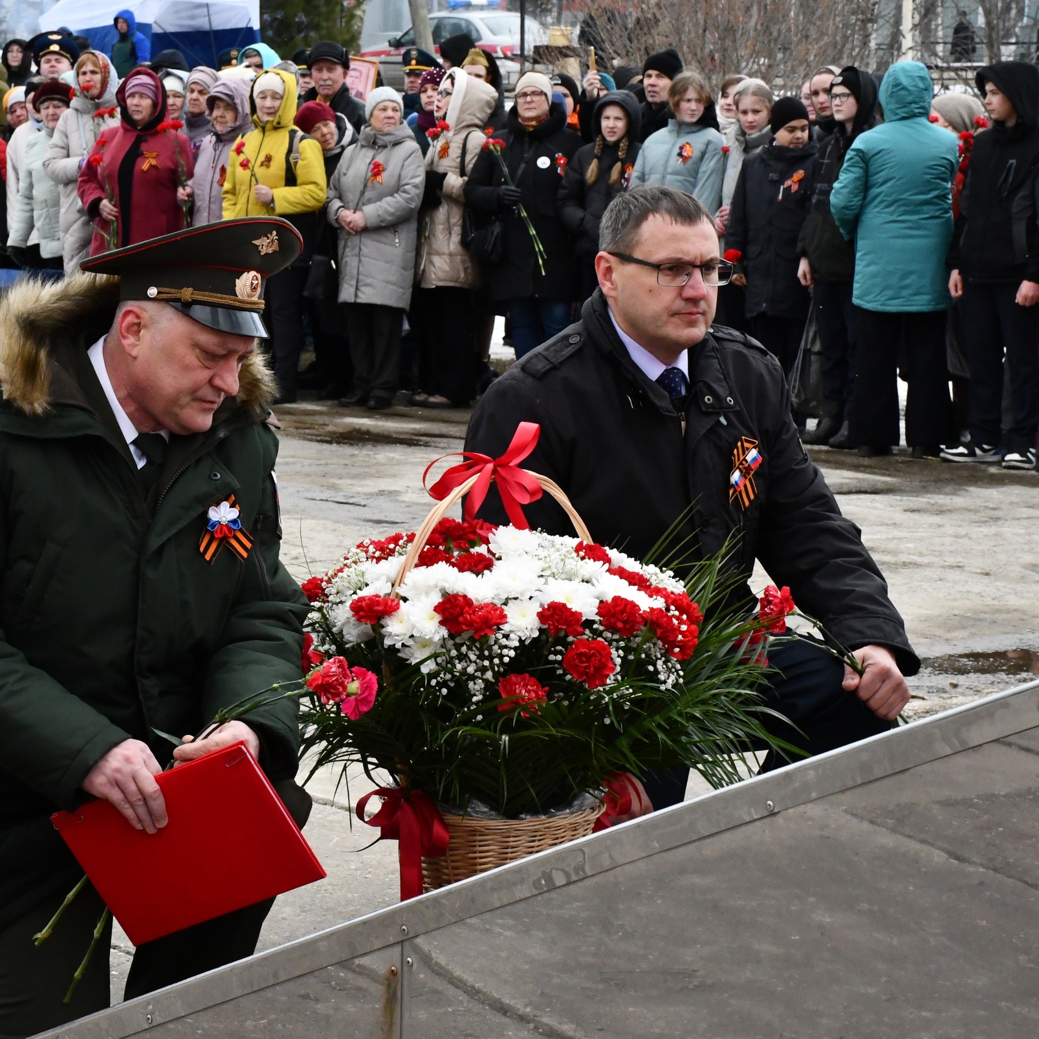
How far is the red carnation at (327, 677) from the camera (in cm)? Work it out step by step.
Edges: (308, 688), (346, 660)
Actual size: about 7.1 cm
Apparent size = sqrt((346 - 308)^2 + (688 - 660)^2) = 47 px
Focal length: about 1920 px
Distance = focal length * actual size / apparent size = 1920 * 7.1 / 47 = 290.0 cm
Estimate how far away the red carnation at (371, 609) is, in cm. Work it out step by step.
Edges: (350, 611), (400, 605)
Actual size: about 7.8 cm
Apparent size = sqrt((400 - 350)^2 + (611 - 605)^2) = 50 px
Distance = focal length * actual size / apparent size = 1920 * 7.8 / 50 = 299.5 cm
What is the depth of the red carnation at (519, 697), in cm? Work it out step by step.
Edges: (499, 690), (547, 690)
Actual size: about 7.3 cm
Apparent size = 547 - 499 = 48 px
Distance = focal length * actual size / apparent size = 1920 * 7.3 / 48 = 292.0 cm
